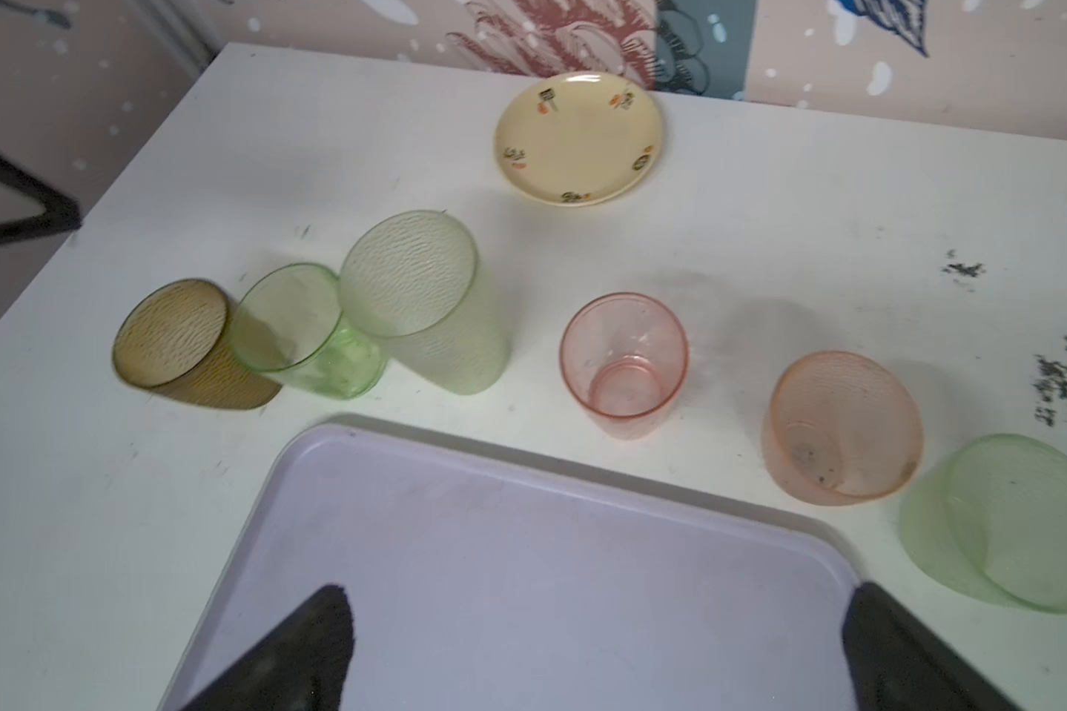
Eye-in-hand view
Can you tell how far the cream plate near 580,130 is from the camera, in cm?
46.6 cm
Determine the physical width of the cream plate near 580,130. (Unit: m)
0.151 m
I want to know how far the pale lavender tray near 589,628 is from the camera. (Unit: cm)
29.2 cm
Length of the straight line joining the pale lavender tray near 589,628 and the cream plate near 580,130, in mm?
378 mm
